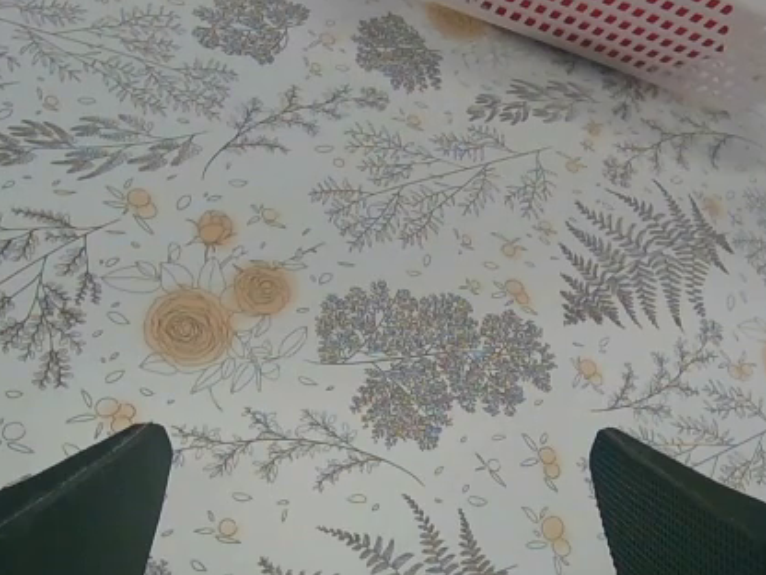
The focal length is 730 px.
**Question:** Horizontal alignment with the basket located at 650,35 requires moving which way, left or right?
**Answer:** right

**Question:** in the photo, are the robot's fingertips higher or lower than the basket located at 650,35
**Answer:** lower

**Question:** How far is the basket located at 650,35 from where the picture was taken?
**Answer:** 47 centimeters

